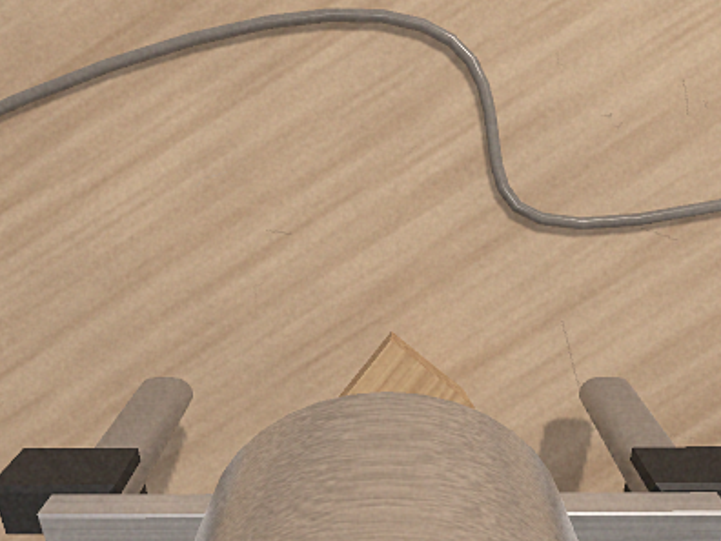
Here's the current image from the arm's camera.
[request] Along the approach vector, what's the offset from the TCP to the spot at pixel (203,11)?
[reply] Approx. 0.055 m
[request] How big is the sideways gap from the hand to the spot at pixel (203,11), and which way?
[reply] Left by 0.053 m
[request] Which way, and how far, should the hand shift sideways to be centered on the spot at pixel (68,183)?
[reply] Left by 0.092 m
[request] How far forward of the tool tip is the spot at pixel (68,183), along the tool axis?
[reply] Approx. 0.037 m
